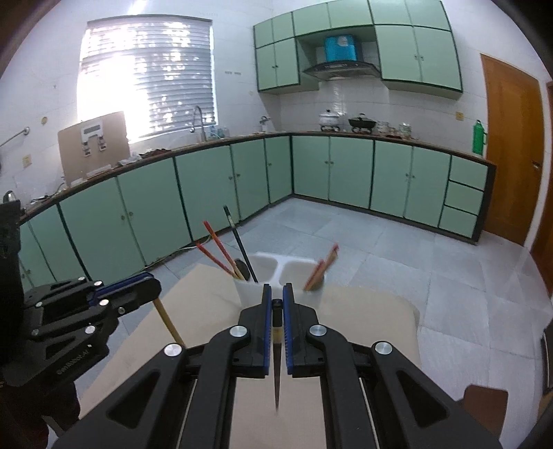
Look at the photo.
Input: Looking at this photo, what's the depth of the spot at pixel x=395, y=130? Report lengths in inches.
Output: about 63.8 inches
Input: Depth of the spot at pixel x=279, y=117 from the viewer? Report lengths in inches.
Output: about 107.1 inches
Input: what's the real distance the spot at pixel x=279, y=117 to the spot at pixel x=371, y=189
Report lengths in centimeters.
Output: about 173.4 centimeters
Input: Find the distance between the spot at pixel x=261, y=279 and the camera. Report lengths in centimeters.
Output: about 37.2 centimeters
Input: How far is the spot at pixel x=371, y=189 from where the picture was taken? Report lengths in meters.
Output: about 1.893 meters
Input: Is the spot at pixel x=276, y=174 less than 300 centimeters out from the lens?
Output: yes
